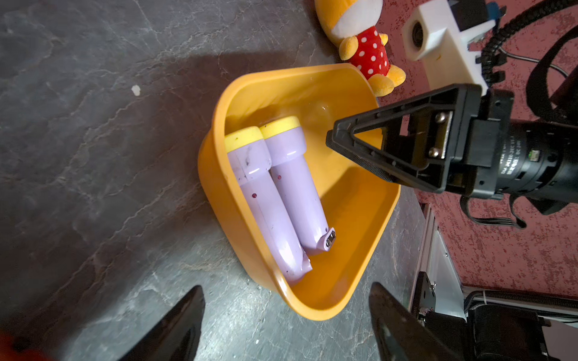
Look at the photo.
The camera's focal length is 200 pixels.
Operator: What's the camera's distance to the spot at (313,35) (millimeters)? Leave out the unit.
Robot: 323
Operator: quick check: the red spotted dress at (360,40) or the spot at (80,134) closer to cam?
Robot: spot at (80,134)
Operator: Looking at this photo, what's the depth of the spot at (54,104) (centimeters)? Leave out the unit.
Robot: 11.4
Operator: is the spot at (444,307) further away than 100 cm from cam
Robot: no
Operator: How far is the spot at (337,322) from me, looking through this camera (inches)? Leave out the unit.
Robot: 9.1
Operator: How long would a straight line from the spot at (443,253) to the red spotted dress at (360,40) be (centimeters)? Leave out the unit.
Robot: 54.4
